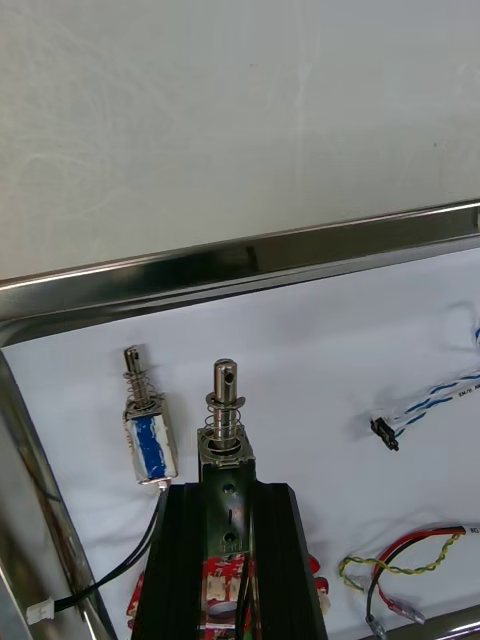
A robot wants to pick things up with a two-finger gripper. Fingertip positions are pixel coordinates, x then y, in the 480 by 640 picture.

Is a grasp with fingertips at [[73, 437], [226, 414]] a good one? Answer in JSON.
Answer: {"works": true}

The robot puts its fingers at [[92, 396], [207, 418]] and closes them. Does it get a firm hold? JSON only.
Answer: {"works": true}

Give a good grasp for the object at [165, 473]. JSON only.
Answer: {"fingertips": [[96, 419], [194, 398]]}

